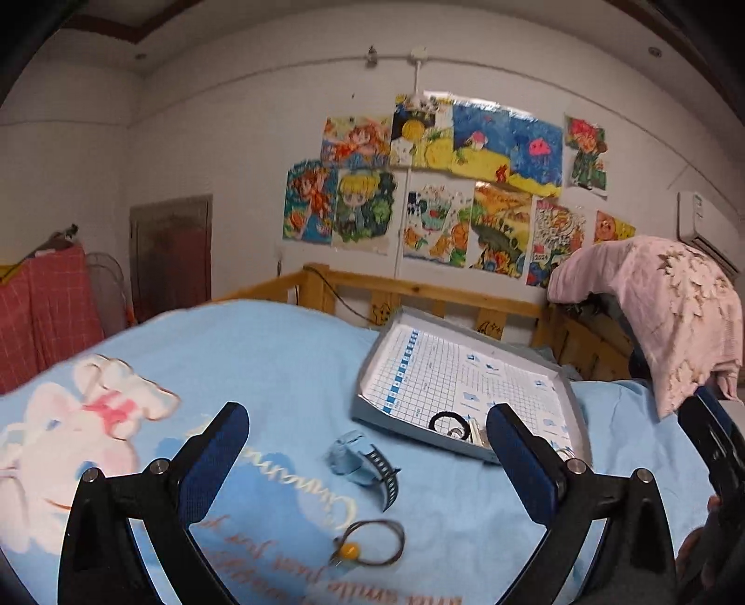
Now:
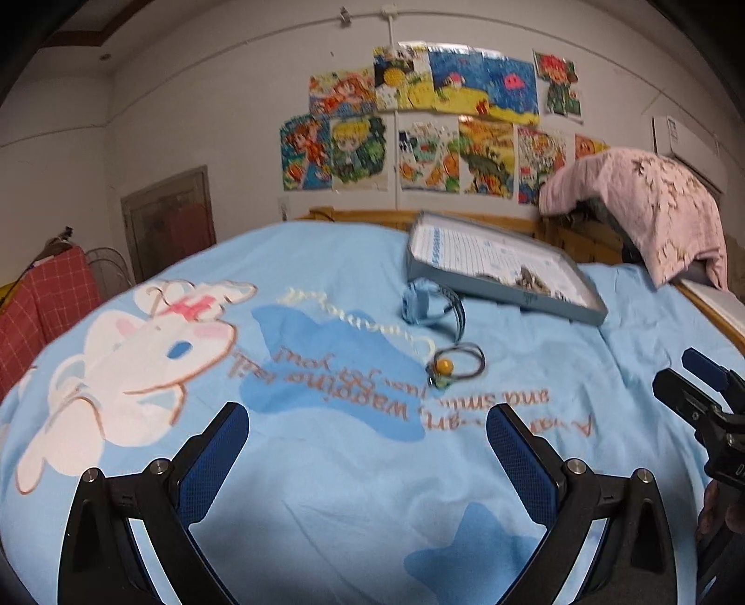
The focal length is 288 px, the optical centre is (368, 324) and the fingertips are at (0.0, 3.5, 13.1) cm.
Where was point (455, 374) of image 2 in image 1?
[362, 559]
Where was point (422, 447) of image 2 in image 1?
out of view
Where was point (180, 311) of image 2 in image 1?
[103, 412]
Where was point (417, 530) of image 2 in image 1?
out of view
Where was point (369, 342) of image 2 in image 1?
[276, 502]
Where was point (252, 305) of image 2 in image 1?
[165, 428]
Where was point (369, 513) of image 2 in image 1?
out of view
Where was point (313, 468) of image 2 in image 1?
out of view
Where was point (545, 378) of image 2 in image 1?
[471, 576]
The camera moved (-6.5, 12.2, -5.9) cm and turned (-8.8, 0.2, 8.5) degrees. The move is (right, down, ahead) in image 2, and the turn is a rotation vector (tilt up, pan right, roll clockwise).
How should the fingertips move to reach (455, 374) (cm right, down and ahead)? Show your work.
Same point in image 1: (362, 559)
Lens distortion: too large to triangulate
Depth by eye ≈ 28.4 cm
Right of the camera ≈ 9.0 cm
Down from the camera ≈ 5.1 cm
Offset = (right, down, depth) − fingertips = (9.0, 5.1, 28.4) − (0.0, 3.5, 13.1) = (9.0, 1.6, 15.3) cm
Between the fingers? no
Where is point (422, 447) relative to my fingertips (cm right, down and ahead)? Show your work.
Same point in image 1: out of view, so can't triangulate
Depth by eye ≈ 19.4 cm
Right of the camera ≈ 3.9 cm
Down from the camera ≈ 9.0 cm
Offset = (right, down, depth) − fingertips = (3.9, 9.0, 19.4) − (0.0, 3.5, 13.1) = (3.9, 5.5, 6.3) cm
Between the fingers? no
